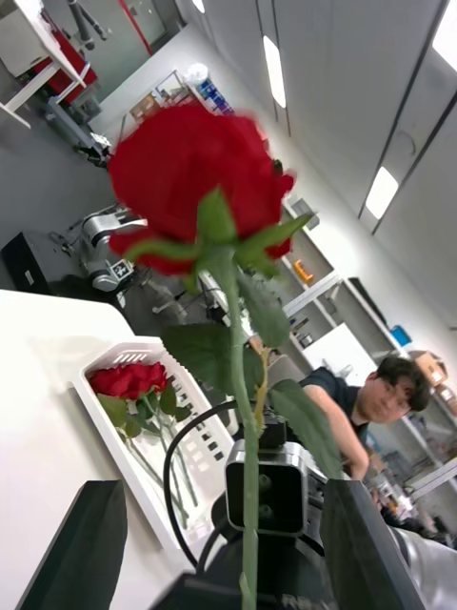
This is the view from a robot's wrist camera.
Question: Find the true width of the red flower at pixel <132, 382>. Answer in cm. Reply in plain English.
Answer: 6.1 cm wide.

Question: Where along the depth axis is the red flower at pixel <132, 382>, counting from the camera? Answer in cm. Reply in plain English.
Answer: About 69.3 cm from the camera.

